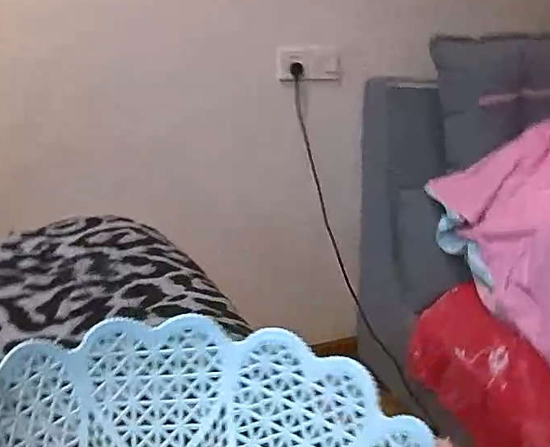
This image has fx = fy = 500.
measured depth of the spot at (226, 356)	22.4 cm
nearest pick (the spot at (76, 316), the spot at (362, 316))	the spot at (76, 316)
closer one (the spot at (384, 321), the spot at (354, 402))	the spot at (354, 402)
greater camera distance (the spot at (57, 206), the spot at (400, 73))	the spot at (400, 73)
the spot at (354, 402) to the spot at (362, 316) dist	131.6 cm
